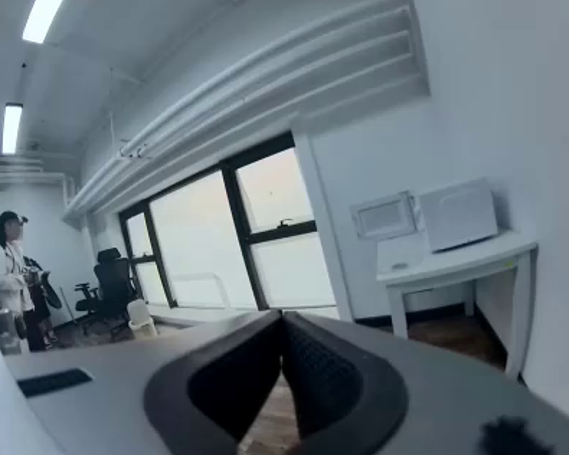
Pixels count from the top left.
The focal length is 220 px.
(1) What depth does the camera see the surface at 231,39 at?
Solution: Estimated at 151 centimeters.
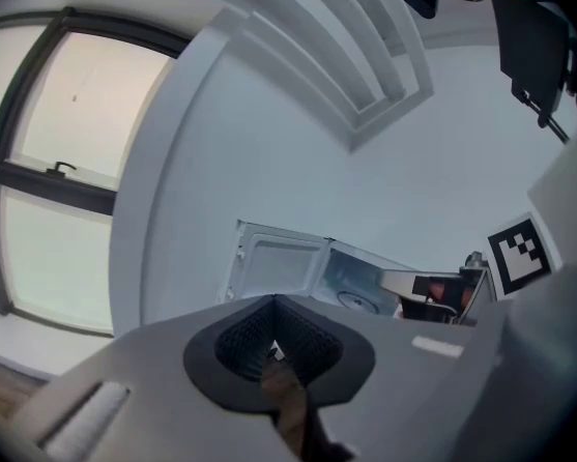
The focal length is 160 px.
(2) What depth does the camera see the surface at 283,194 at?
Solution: Estimated at 67 centimeters.
